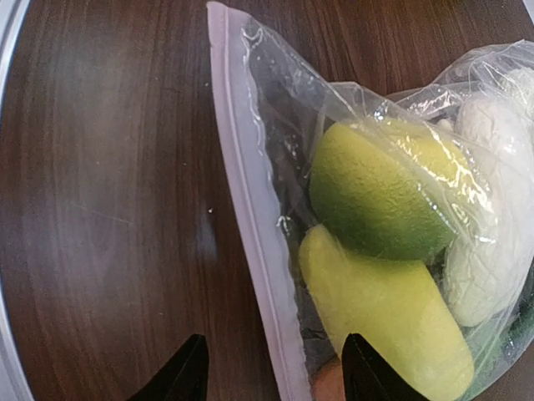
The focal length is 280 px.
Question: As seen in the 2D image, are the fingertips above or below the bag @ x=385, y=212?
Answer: below

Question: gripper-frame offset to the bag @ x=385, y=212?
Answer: 4.6 centimeters to the right, 3.6 centimeters up and 3.9 centimeters forward

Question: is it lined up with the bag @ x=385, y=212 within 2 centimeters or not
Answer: no

